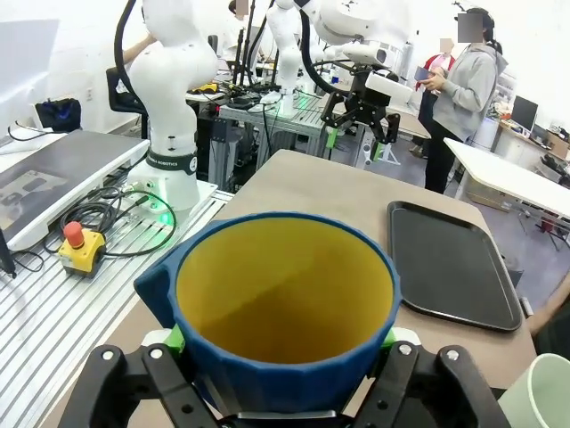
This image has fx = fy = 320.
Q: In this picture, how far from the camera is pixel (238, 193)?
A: around 64.5 centimeters
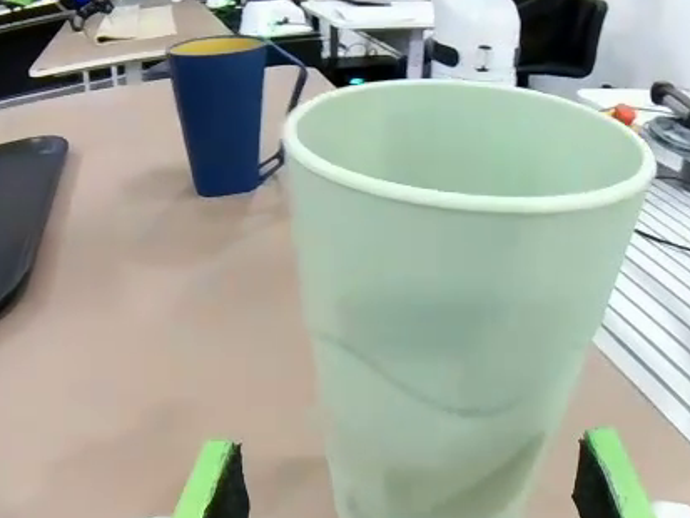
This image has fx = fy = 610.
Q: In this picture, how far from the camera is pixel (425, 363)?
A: around 12.4 centimeters
